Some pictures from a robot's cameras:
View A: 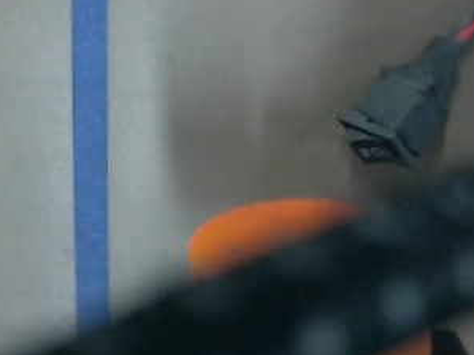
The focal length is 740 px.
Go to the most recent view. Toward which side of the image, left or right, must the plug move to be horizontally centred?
left
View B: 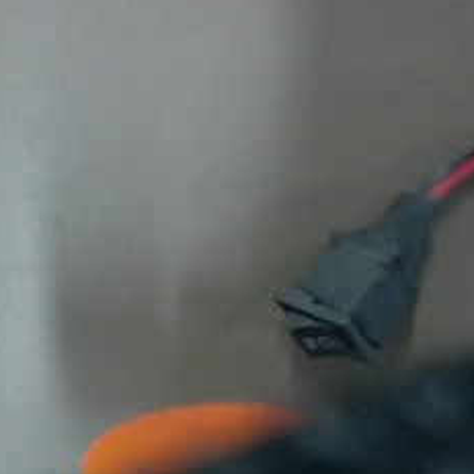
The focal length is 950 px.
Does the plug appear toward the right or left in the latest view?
right
